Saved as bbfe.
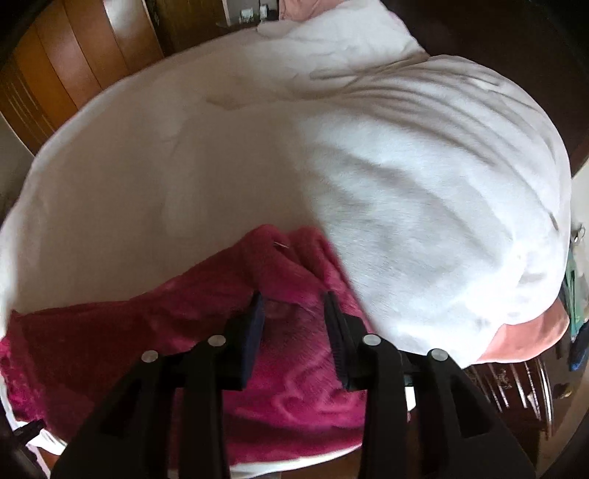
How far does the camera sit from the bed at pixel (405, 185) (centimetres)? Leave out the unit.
17.0
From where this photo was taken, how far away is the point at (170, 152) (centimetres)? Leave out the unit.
30.2
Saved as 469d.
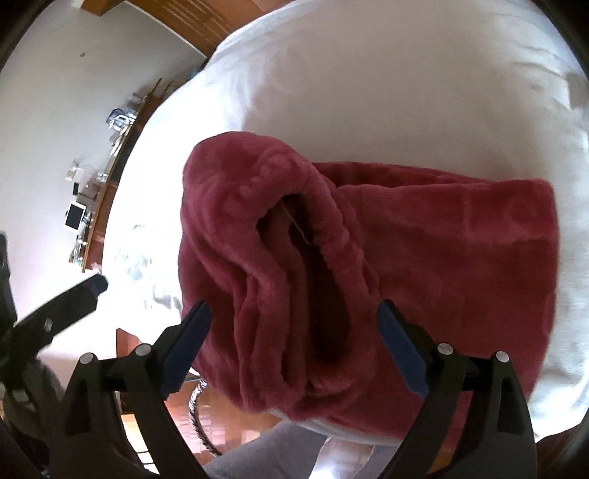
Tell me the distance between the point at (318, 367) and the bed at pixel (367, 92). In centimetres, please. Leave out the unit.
30.3
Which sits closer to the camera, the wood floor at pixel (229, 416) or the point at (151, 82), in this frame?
wood floor at pixel (229, 416)
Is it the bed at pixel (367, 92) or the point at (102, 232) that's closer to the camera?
bed at pixel (367, 92)
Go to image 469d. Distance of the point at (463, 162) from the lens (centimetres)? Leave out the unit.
15.9
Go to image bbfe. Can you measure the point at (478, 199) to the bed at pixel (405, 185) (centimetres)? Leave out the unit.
7.9
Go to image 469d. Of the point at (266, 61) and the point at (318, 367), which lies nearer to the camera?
point at (318, 367)
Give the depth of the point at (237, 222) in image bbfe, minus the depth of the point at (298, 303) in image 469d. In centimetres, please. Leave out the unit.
5.7
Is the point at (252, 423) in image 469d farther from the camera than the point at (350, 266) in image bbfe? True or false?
true
